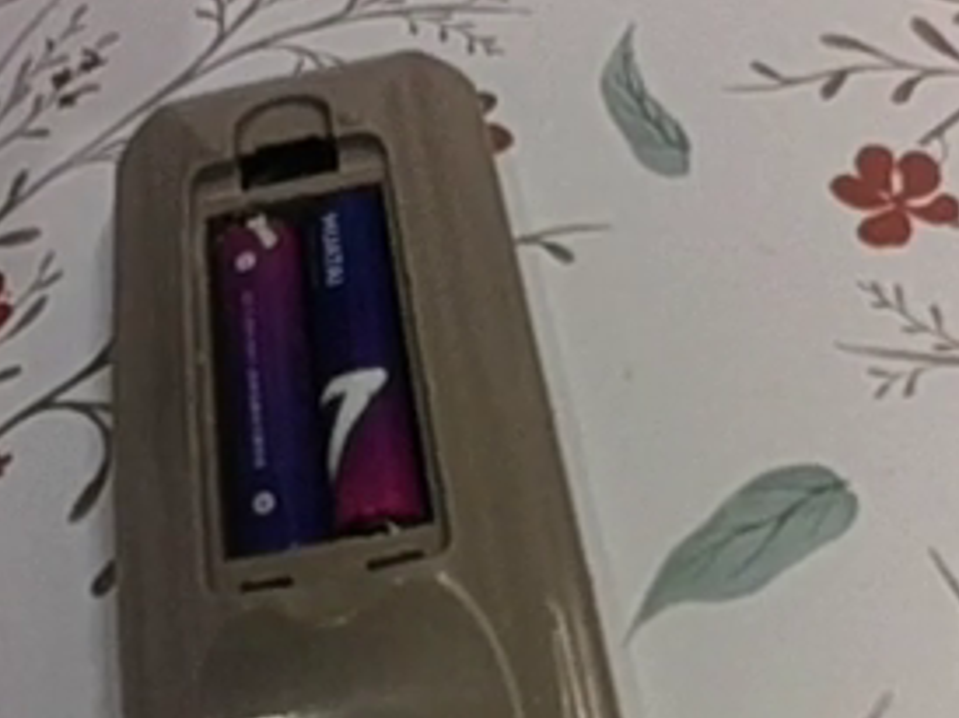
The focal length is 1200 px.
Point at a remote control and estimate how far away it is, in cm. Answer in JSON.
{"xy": [369, 642], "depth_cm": 10.7}
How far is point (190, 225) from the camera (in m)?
0.133
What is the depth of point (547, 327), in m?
0.149
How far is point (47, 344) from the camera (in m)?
0.153
